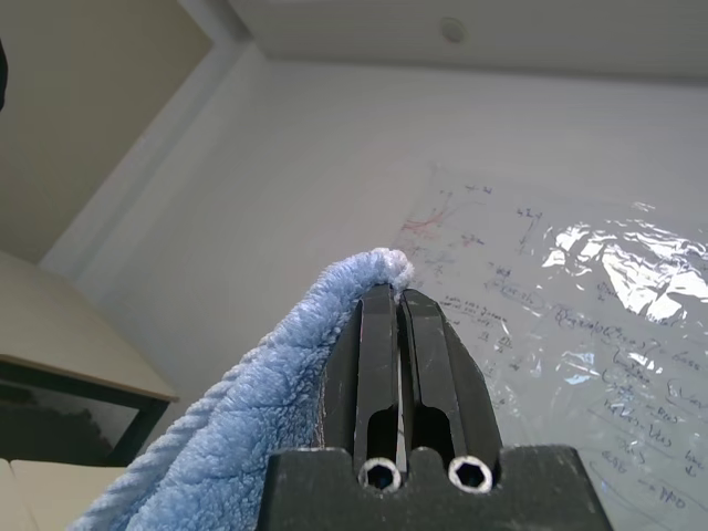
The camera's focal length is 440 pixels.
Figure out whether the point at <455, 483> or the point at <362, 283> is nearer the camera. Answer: the point at <455, 483>
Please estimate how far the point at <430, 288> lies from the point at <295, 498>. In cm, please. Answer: 122.9 centimeters
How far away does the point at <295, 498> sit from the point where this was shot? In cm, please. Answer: 6.2 centimeters
